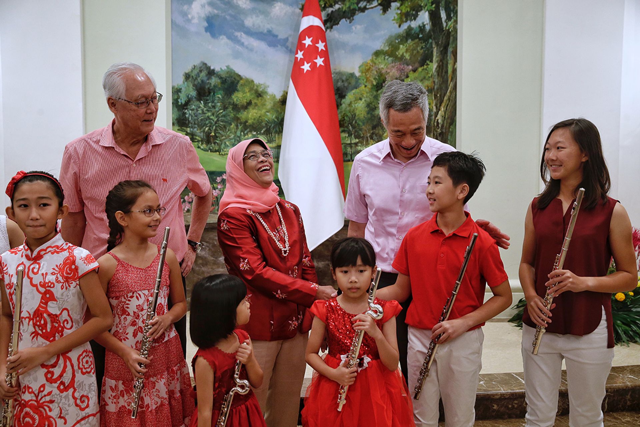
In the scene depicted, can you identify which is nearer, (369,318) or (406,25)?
(369,318)

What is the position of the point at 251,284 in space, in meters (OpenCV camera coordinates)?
(-0.30, 0.31, 2.24)

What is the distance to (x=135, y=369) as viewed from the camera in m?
1.94

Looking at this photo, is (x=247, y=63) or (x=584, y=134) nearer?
(x=584, y=134)

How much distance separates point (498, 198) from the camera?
526 cm

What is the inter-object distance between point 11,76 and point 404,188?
3.88 meters

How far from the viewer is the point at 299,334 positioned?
95.5 inches

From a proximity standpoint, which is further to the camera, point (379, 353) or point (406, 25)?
point (406, 25)

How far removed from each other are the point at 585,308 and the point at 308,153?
312 cm

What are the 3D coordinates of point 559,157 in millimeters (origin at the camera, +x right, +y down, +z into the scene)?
(1052, -246, 2273)

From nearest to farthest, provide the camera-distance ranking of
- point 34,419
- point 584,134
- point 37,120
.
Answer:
1. point 34,419
2. point 584,134
3. point 37,120

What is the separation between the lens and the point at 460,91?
519 centimetres

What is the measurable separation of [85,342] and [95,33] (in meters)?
3.63

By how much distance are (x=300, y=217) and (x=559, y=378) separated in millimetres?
1398

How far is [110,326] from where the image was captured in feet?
6.51

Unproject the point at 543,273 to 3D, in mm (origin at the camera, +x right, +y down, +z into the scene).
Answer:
(1003, 267, 2326)

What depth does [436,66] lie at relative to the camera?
208 inches

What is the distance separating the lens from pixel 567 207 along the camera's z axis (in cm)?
230

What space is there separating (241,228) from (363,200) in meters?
0.70

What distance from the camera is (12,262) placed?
197cm

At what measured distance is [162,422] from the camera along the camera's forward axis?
204 centimetres

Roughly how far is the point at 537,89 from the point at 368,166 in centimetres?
335

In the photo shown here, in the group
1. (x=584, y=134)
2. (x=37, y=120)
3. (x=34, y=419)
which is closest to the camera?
(x=34, y=419)
